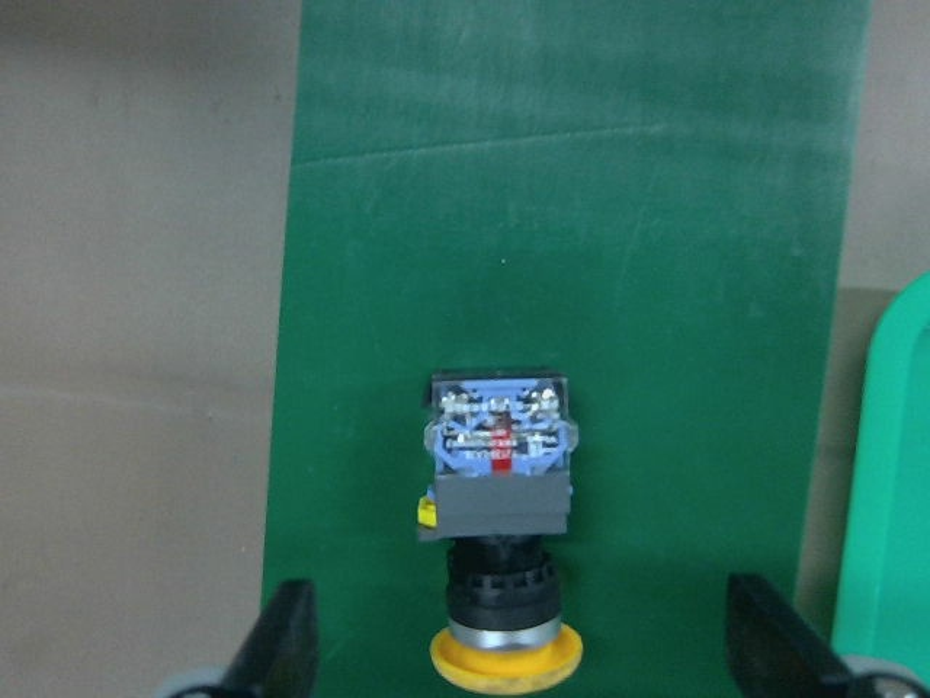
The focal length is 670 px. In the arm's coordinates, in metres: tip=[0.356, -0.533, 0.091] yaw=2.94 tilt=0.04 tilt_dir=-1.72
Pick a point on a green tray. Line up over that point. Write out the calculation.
Green tray: pixel (882, 607)
Going straight down, the gripper lands at: (519, 597)
Gap right in the picture ≈ 0.130 m
Gap up in the picture ≈ -0.036 m
Picture right, in the arm's axes = (cos(yaw), sin(yaw)) = (cos(2.94), sin(2.94)) = (-0.980, 0.200)
Picture up, in the arm's axes = (-sin(yaw), cos(yaw)) = (-0.200, -0.980)
Move = gap right * picture right + gap up * picture up = 0.130 * (-0.980, 0.200) + (-0.036) * (-0.200, -0.980) = (-0.120, 0.061) m
Goal = tip + move = (0.356, -0.533) + (-0.120, 0.061) = (0.236, -0.472) m
Distance to move = sqrt((-0.120)^2 + 0.061^2) = 0.135 m
Already lined up (within 0.02 m)? 0.135 >= 0.02, so no
